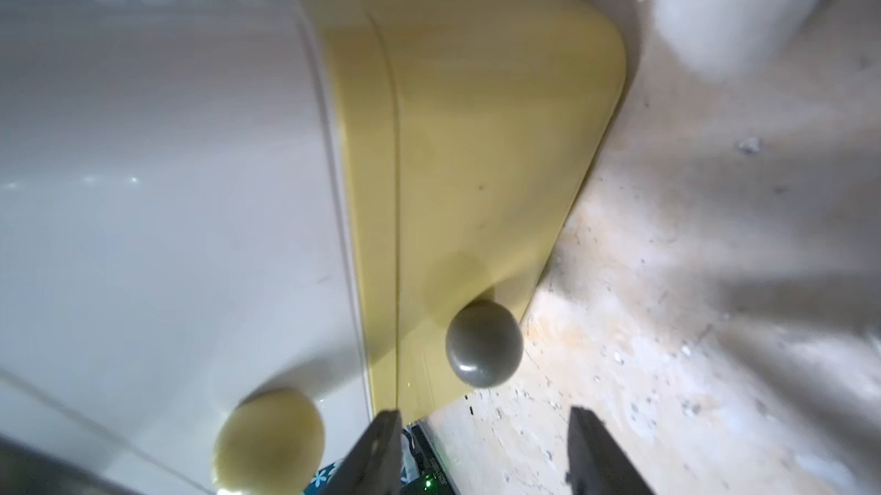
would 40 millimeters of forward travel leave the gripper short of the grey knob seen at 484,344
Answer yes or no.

No

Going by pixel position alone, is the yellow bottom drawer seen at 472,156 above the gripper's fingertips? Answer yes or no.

Yes

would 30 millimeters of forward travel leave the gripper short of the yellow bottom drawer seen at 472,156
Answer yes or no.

No

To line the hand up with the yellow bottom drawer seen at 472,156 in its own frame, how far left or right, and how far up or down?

Left: 1 millimeter, up: 64 millimeters

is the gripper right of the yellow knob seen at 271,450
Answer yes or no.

Yes

